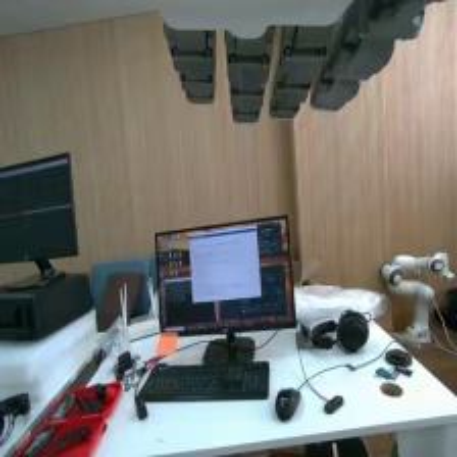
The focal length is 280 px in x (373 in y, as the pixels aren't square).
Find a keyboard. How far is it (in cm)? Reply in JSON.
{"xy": [233, 382], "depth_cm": 91.3}
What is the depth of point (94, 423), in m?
0.82
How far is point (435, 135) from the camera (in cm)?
254.5
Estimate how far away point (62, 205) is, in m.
1.12
